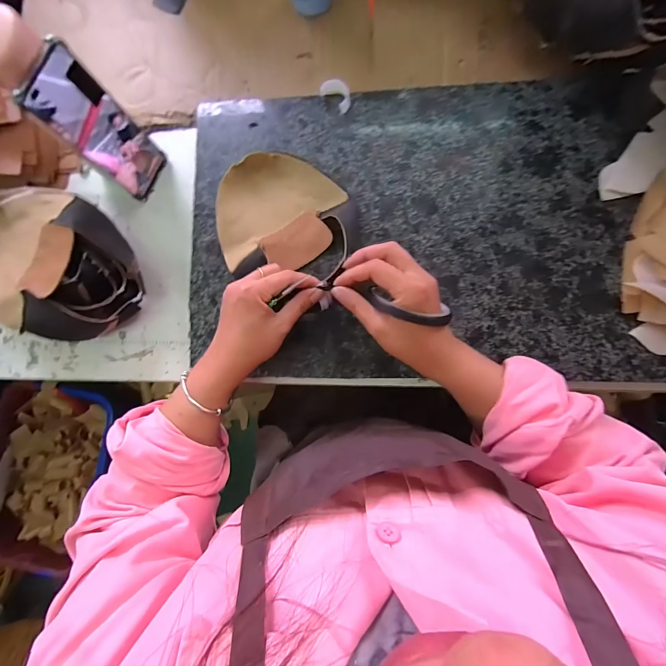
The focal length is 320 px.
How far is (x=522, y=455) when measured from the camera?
0.306 meters

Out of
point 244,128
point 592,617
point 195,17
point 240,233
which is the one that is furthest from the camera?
point 195,17

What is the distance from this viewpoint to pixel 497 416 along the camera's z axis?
0.315 m

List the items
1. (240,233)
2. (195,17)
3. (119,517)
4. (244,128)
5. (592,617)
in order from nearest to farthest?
(592,617) → (119,517) → (240,233) → (244,128) → (195,17)

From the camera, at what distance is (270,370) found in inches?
15.79

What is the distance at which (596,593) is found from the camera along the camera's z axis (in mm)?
172

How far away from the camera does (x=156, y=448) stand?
0.985 ft

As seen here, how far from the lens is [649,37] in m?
0.329

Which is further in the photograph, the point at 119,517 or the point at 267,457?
the point at 267,457

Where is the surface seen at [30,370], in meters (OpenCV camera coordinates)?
(-0.428, 0.055, 0.433)

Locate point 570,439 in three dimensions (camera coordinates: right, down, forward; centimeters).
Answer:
(21.5, 9.8, 30.1)

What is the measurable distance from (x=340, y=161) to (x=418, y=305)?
0.248 metres

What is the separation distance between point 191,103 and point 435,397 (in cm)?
53.8

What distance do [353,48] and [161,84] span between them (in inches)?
11.16

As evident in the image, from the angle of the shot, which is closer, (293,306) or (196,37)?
(293,306)

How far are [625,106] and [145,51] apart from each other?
2.152ft

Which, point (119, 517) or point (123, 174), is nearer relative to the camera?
point (119, 517)

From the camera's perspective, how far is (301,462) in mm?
305

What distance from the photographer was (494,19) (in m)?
0.466

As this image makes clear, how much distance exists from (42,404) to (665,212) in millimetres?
1241

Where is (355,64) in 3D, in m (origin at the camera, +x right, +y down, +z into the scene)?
(0.030, -0.381, 0.477)

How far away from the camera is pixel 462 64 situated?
460 mm

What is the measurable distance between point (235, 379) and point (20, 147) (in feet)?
1.510
